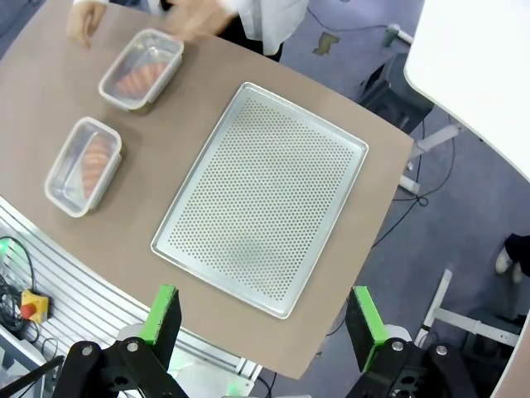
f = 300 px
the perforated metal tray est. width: 12.0 inches
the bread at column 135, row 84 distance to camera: 23.7 inches
